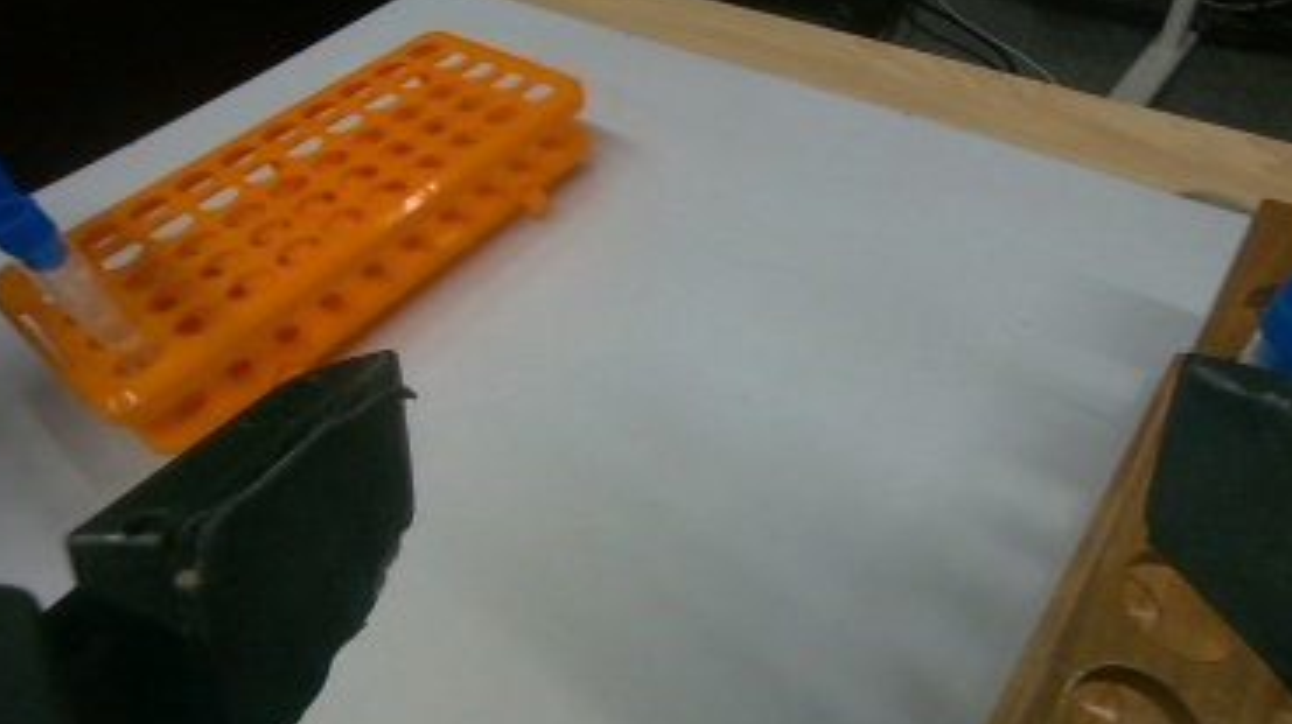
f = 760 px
Q: What would the orange rack measure tip to tip?
A: 241mm
